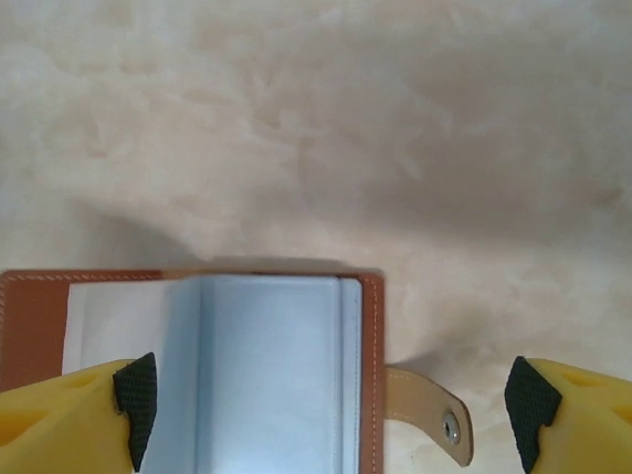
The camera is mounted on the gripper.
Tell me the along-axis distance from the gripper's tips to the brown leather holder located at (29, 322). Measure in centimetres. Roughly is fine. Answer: 10 cm
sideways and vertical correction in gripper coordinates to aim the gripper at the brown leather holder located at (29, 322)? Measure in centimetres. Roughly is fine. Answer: left 14 cm, down 6 cm
